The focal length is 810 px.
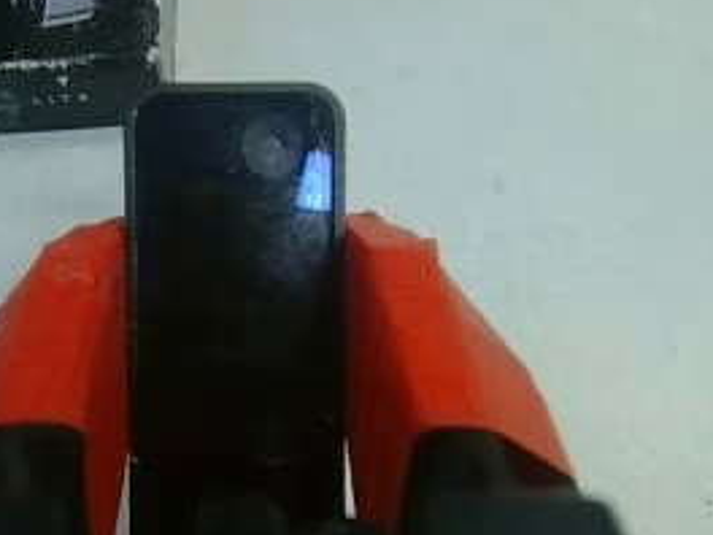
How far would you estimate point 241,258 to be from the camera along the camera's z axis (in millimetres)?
110

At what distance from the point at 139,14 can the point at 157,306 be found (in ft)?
0.38

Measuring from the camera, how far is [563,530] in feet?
0.21

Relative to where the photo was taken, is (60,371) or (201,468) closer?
(60,371)

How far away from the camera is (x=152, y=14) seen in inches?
7.76

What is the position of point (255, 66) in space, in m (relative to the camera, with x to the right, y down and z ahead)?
(-0.028, -0.055, 0.222)

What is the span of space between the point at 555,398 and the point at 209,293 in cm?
10.0

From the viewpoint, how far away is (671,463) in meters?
0.18

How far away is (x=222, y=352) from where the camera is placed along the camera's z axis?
109mm

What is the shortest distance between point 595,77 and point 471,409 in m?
0.17

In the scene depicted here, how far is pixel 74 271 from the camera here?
0.10 metres

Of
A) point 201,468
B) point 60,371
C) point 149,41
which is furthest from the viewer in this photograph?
point 149,41

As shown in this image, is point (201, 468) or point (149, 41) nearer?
point (201, 468)

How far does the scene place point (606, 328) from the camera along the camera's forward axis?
0.19 m

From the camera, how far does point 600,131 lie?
21.9 cm

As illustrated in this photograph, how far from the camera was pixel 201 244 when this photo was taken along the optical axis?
0.357ft

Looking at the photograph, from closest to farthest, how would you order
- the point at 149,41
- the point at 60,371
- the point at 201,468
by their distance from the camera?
the point at 60,371 → the point at 201,468 → the point at 149,41

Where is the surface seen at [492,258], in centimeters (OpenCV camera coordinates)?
(3.2, -0.2, 19.9)

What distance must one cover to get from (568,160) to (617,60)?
0.04 m

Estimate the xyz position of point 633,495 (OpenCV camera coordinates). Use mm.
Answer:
(56, 47, 175)

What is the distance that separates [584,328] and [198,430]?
0.11m
